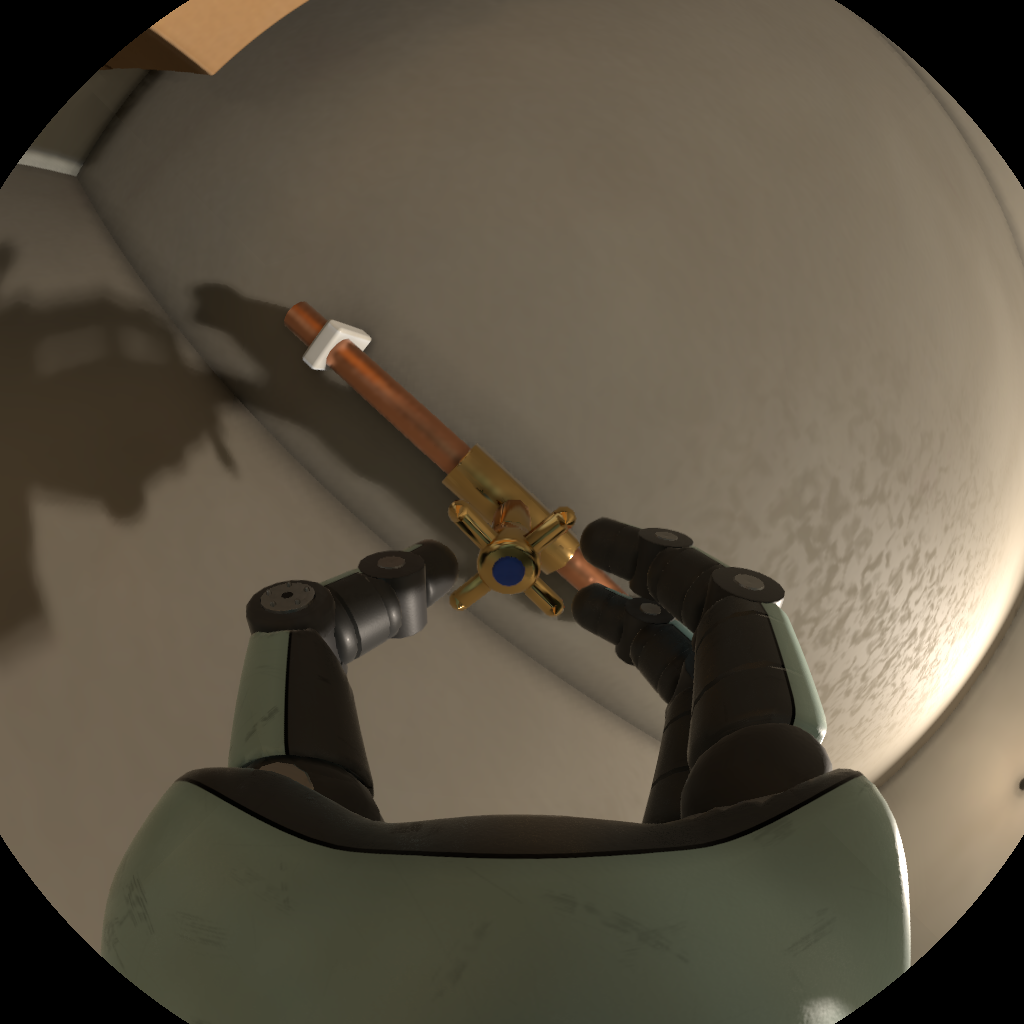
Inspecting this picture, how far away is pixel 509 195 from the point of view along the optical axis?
0.635 feet

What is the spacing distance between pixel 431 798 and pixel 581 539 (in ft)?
0.474

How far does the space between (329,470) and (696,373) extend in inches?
11.41

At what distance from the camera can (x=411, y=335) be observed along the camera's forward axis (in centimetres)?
23.0

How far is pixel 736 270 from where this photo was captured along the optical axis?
20.3 centimetres

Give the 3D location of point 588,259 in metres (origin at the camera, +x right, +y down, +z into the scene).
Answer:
(0.054, -0.177, 0.209)

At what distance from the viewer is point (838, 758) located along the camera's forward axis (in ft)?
1.407

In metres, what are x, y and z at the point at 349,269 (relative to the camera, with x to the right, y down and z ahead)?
(-0.122, -0.181, 0.212)

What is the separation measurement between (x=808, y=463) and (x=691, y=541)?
0.244 meters

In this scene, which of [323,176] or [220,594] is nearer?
[220,594]

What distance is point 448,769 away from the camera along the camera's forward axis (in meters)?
0.158

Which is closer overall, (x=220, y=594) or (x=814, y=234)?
(x=220, y=594)

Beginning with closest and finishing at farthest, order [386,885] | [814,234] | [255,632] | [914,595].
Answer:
[386,885] → [255,632] → [814,234] → [914,595]

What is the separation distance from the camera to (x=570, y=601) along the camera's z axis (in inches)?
11.52

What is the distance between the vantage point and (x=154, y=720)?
0.069 meters

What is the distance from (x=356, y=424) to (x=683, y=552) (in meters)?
0.236

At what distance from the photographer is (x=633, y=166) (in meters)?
0.179

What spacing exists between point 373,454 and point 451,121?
289mm

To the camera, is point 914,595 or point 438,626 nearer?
point 438,626

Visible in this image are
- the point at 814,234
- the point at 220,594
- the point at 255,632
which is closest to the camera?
the point at 255,632

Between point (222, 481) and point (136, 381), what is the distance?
0.116 meters

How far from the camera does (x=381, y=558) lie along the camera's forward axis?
0.408 ft

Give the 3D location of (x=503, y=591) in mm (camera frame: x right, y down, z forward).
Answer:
(-4, 35, 156)
